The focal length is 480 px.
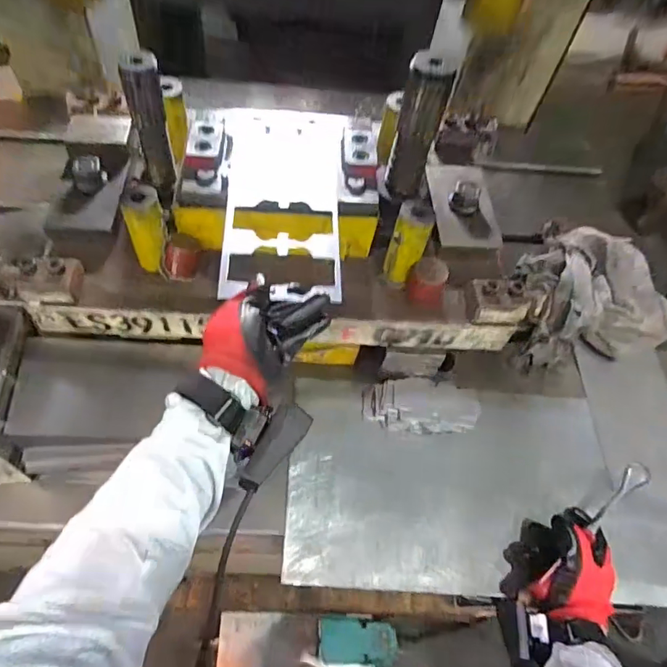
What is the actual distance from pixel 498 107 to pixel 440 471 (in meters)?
0.76

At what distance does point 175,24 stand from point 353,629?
2.00 meters

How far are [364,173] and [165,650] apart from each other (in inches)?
46.13

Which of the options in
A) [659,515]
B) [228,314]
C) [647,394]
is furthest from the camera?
[647,394]

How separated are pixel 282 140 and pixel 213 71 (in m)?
1.77

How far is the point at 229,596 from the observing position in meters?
1.16

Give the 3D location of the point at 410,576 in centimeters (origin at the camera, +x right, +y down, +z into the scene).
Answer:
(8.6, 27.6, 53.8)

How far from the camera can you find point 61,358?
0.55 meters

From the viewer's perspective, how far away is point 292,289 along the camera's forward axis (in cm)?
47.7

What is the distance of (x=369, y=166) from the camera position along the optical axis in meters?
0.58

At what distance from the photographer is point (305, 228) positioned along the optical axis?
0.52m

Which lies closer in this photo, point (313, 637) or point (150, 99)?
point (150, 99)

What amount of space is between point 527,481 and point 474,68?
771 millimetres

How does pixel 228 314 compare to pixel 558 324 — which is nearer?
pixel 228 314

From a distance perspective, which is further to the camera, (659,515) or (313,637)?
(313,637)

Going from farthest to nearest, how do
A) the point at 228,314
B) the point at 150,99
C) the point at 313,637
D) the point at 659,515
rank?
the point at 313,637 → the point at 659,515 → the point at 150,99 → the point at 228,314

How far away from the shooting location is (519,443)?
656mm

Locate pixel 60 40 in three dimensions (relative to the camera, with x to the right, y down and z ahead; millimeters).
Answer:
(-492, -525, 864)

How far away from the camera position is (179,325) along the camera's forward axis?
22.09 inches

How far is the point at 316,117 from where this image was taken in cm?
62.9

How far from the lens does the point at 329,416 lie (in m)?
0.63

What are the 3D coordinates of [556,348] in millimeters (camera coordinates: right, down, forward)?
(332, 25, 746)

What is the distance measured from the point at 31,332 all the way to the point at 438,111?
543 millimetres
